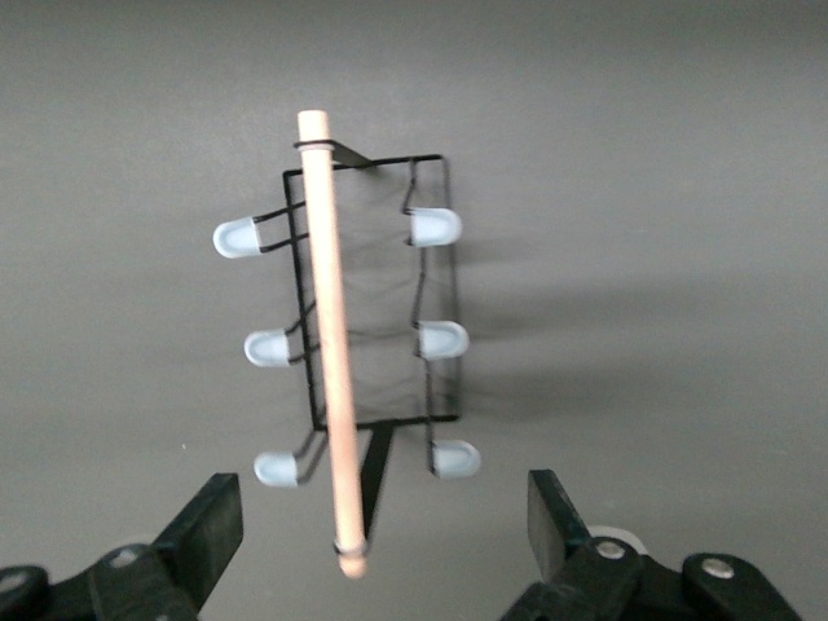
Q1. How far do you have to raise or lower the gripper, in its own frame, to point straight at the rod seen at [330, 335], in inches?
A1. up: 1.8 in

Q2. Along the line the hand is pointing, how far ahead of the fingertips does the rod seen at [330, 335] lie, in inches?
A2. 3.6 in

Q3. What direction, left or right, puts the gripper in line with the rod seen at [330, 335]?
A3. left

